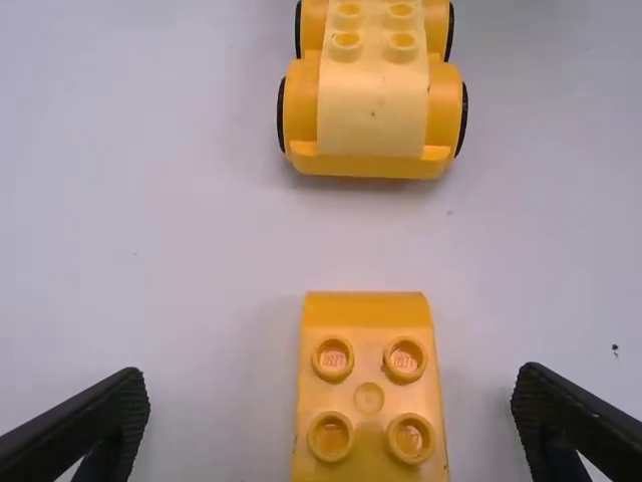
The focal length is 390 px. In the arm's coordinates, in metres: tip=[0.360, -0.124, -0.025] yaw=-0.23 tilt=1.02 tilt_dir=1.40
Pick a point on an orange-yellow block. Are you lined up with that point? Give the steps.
Orange-yellow block: at (370, 401)
Where the gripper would land if lowered straight down: (331, 387)
Error right in the picture ~ 0.008 m
Error up in the picture ~ -0.005 m
Picture right, in the arm's axes = (cos(yaw), sin(yaw)) = (cos(-0.23), sin(-0.23)) = (0.974, -0.228)
Picture up, in the arm's axes = (-sin(yaw), cos(yaw)) = (0.228, 0.974)
Move = error right * picture right + error up * picture up = 0.008 * (0.974, -0.228) + (-0.005) * (0.228, 0.974) = (0.007, -0.007) m
Target = tip + move = (0.360, -0.124) + (0.007, -0.007) = (0.367, -0.131) m
Distance to move = sqrt(0.007**2 + (-0.007)**2) = 0.010 m
Lined up (within 0.02 m)? 0.010 < 0.02, so yes
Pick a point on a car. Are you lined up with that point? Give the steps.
Car: at (371, 111)
Where the gripper would land if lowered straight down: (331, 387)
Error right in the picture ~ 0.014 m
Error up in the picture ~ 0.072 m
Picture right, in the arm's axes = (cos(yaw), sin(yaw)) = (cos(-0.23), sin(-0.23)) = (0.974, -0.228)
Picture up, in the arm's axes = (-sin(yaw), cos(yaw)) = (0.228, 0.974)
Move = error right * picture right + error up * picture up = 0.014 * (0.974, -0.228) + 0.072 * (0.228, 0.974) = (0.030, 0.067) m
Target = tip + move = (0.360, -0.124) + (0.030, 0.067) = (0.390, -0.057) m
Distance to move = sqrt(0.030**2 + 0.067**2) = 0.073 m
Lined up (within 0.02 m)? 0.073 >= 0.02, so no
